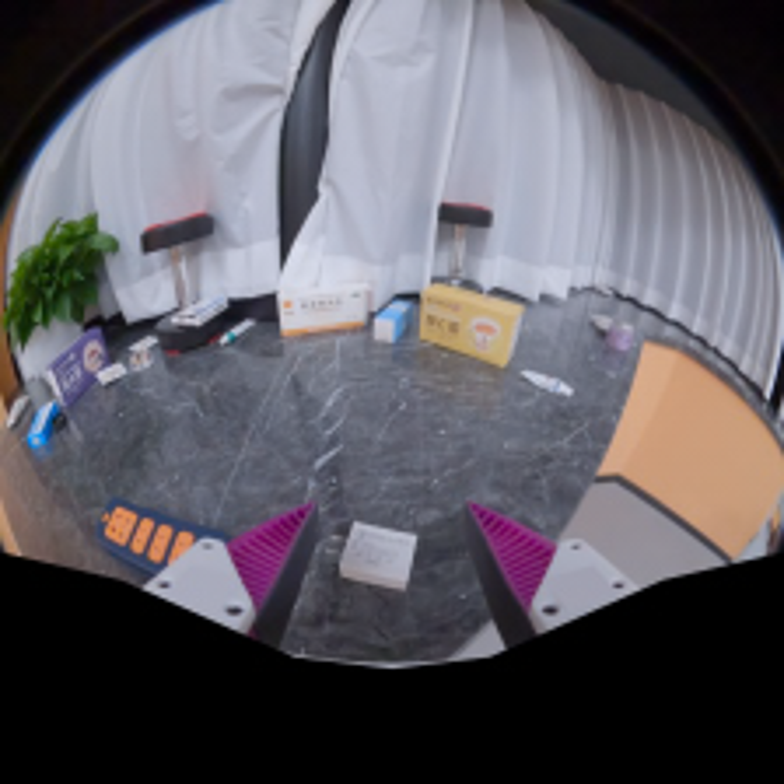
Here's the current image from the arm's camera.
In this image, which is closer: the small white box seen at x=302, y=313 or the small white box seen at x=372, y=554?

the small white box seen at x=372, y=554

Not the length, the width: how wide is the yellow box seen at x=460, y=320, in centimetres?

10.4 centimetres

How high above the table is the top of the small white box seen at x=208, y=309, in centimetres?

7.6 centimetres

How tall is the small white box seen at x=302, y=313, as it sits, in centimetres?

7.3 centimetres

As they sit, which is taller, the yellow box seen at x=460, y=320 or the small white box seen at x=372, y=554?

the yellow box

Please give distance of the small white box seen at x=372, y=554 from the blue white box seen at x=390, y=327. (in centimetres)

41.6 centimetres

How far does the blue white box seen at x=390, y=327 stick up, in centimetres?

4.4 centimetres

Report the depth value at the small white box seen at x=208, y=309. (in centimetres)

50.6 centimetres

